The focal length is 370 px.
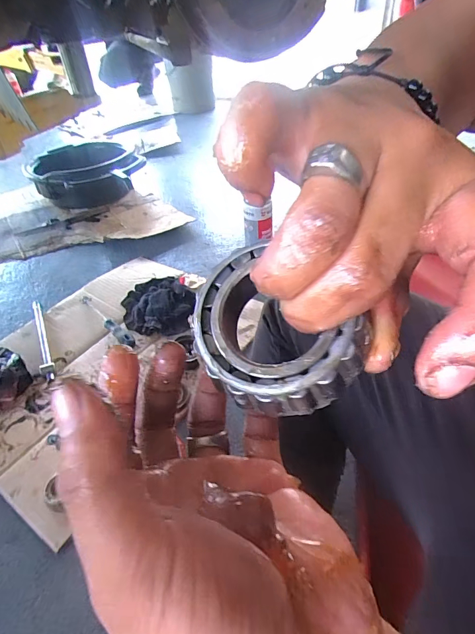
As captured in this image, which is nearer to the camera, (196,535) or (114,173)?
(196,535)

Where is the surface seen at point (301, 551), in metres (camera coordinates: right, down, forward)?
(0.022, 0.082, 0.131)

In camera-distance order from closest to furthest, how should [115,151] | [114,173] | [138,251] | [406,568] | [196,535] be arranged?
[196,535] < [406,568] < [138,251] < [114,173] < [115,151]

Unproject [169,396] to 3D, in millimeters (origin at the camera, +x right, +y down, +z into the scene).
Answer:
(-34, 40, 187)

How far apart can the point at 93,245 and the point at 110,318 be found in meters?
0.39

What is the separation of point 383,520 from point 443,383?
418 mm

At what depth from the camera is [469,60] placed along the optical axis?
0.867 feet

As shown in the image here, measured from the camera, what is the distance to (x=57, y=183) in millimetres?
1212

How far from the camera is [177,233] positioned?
43.11 inches

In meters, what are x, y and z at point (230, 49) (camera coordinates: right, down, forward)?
(-0.014, -0.526, 0.733)

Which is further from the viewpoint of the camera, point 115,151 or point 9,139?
point 115,151

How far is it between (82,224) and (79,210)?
0.12 metres

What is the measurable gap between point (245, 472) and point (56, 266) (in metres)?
1.03

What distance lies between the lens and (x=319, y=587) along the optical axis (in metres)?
0.12

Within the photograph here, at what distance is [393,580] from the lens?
1.321 ft

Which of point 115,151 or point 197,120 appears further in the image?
point 197,120

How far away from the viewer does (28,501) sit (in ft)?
1.76

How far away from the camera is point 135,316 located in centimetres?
82.9

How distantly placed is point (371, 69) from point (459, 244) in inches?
4.73

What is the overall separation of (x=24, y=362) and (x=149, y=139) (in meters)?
1.60

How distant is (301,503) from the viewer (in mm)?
153

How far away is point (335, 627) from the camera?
113mm

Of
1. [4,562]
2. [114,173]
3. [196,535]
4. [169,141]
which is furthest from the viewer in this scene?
[169,141]
